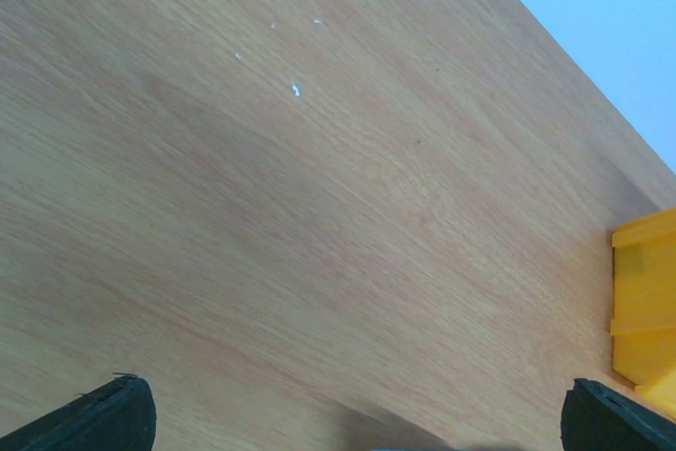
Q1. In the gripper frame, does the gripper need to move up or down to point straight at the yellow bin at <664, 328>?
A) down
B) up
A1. A

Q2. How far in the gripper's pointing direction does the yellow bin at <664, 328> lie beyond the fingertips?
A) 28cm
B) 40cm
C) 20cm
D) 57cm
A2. C

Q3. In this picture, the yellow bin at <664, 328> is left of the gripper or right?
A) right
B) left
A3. A

